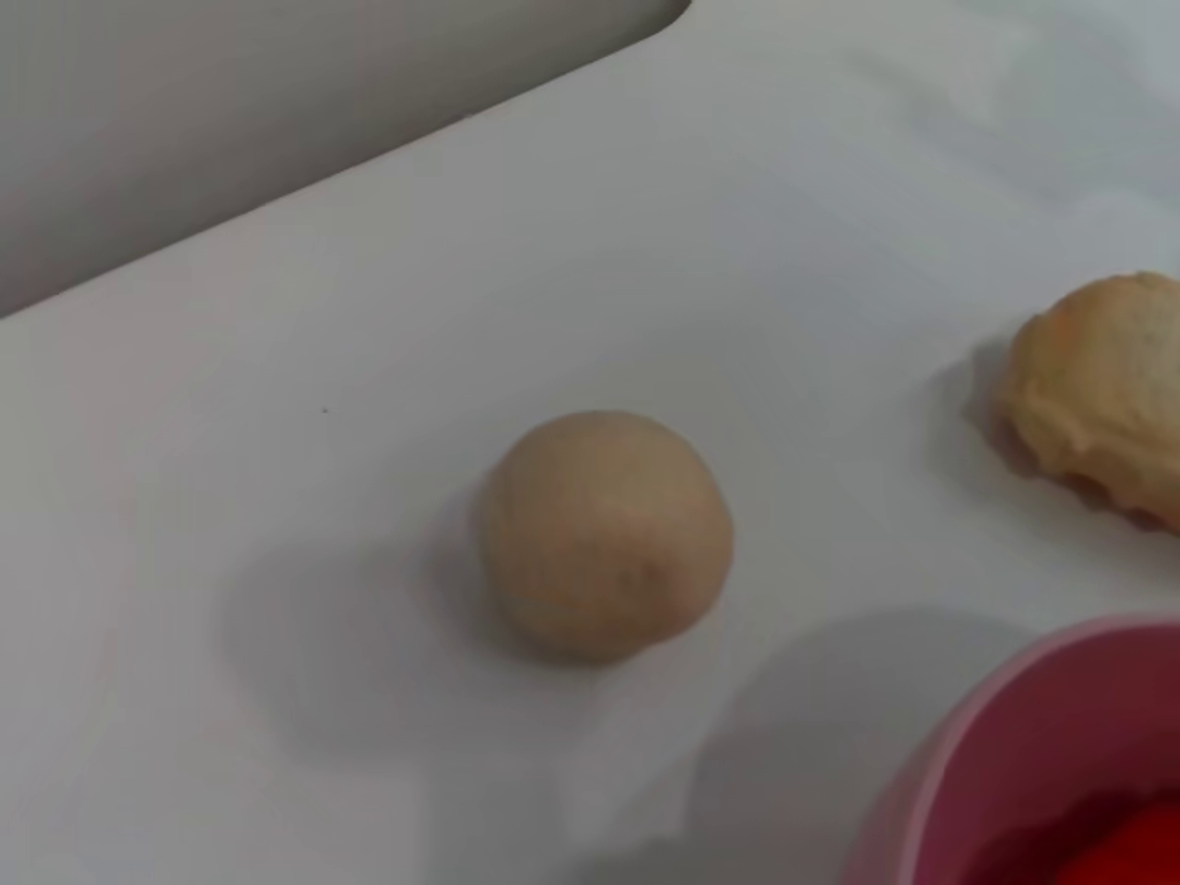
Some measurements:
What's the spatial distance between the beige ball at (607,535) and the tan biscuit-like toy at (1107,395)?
5.6 inches.

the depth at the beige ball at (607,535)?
9.8 inches.

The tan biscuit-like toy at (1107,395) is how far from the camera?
11.5 inches.

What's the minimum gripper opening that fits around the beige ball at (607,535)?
2.3 inches.

